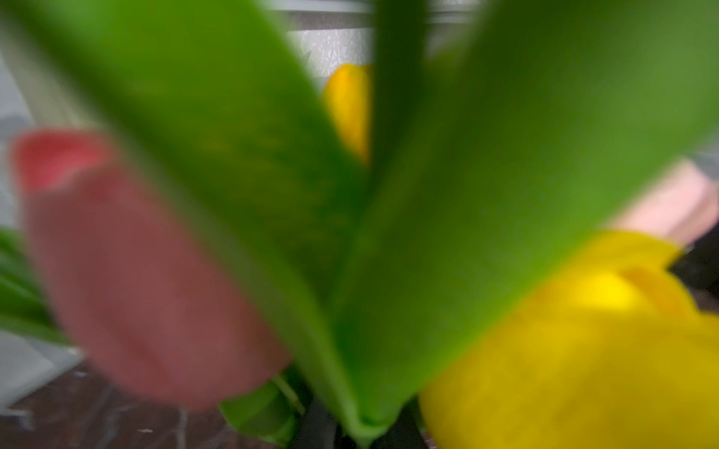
Please report the distance between the lens and point (127, 405). Report lengths in centimeters.
=> 30.9 centimeters
how much deeper in the frame is point (336, 47) than point (412, 428)
Report lengths in centimeters.
=> 47.6 centimeters
What depth does the camera see point (128, 422) at? Report lengths in centimeters.
=> 29.5 centimeters
Does point (314, 411) fall at a range of less than 10 centimeters from the camera? Reply YES or NO.
=> YES
How far apart are point (314, 411) and point (336, 47) in real space, point to point? Report lengths in centimeters.
=> 61.6 centimeters
Which is at less depth: point (328, 34) or point (99, 431)?
=> point (99, 431)
Give an estimate of the distance between point (99, 431) and point (328, 34). Report lengths in centimeters.
=> 66.9 centimeters
